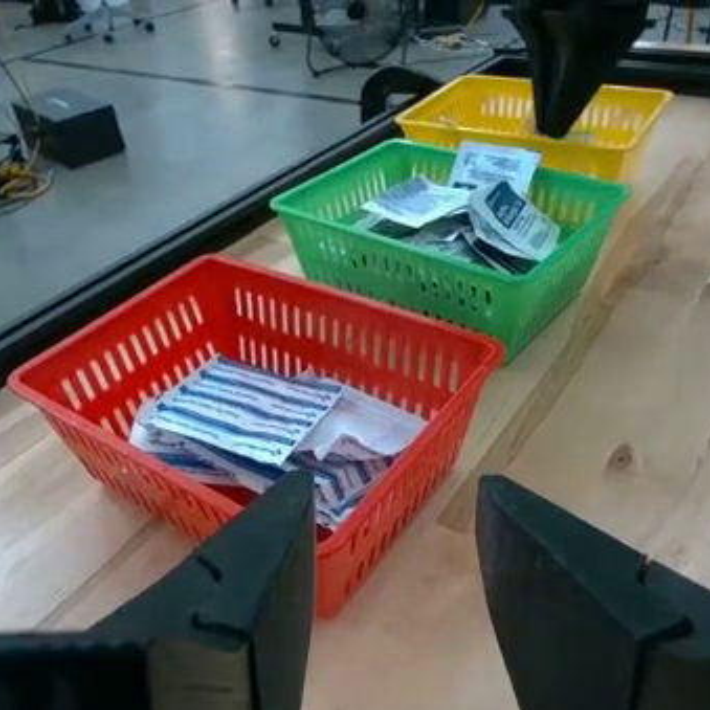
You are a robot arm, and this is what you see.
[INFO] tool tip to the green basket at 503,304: 21.2 centimeters.
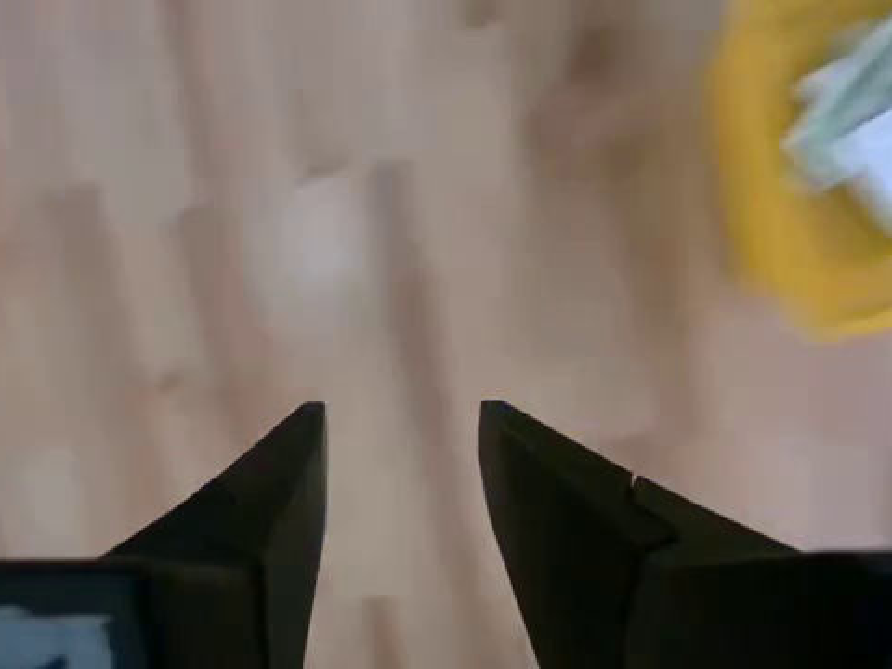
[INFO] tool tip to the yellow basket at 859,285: 19.4 centimeters.
